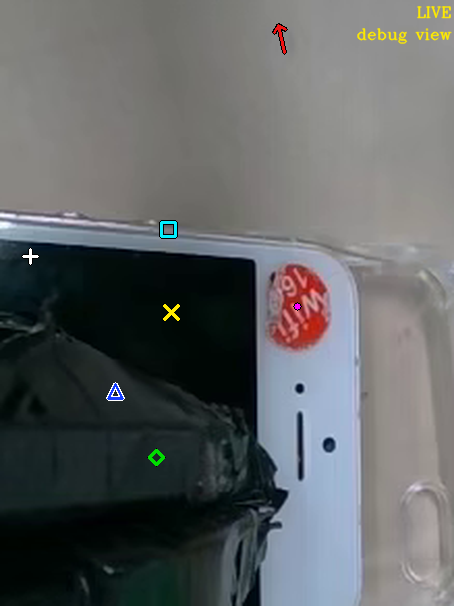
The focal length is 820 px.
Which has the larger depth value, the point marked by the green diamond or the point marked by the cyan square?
point marked by the cyan square
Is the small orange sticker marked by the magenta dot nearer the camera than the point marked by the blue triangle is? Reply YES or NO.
NO
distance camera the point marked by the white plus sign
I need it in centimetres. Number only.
10.1
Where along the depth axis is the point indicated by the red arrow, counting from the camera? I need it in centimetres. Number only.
12.0
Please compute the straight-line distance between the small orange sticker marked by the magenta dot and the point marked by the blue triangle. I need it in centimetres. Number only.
4.8
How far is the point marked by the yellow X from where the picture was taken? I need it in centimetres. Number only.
10.5
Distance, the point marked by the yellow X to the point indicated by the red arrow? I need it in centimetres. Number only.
4.4
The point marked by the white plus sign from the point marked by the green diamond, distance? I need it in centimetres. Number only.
4.1
